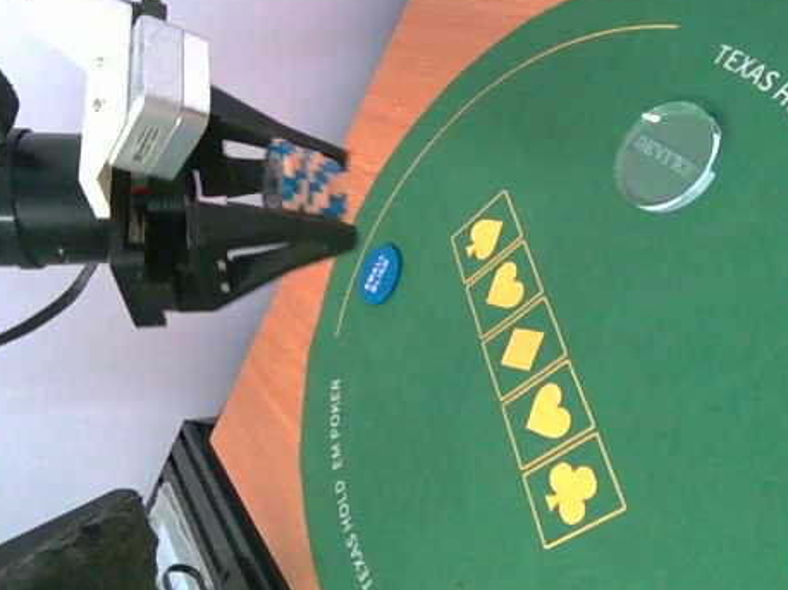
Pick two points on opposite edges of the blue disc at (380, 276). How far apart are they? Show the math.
Real size ~ 4.7 cm
Edge pixels: (380, 246), (380, 303)
Size in the image = 303 - 246 = 57 px
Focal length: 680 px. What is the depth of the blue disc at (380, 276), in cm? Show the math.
Depth = focal length * real size / size in the image = 680 * 4.7 / 57 = 56.1 cm
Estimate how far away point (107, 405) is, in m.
0.678
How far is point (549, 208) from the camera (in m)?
0.422
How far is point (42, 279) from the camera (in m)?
0.599
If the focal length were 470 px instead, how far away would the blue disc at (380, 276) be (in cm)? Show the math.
Depth = focal length * real size / size in the image = 470 * 4.7 / 57 = 38.8 cm
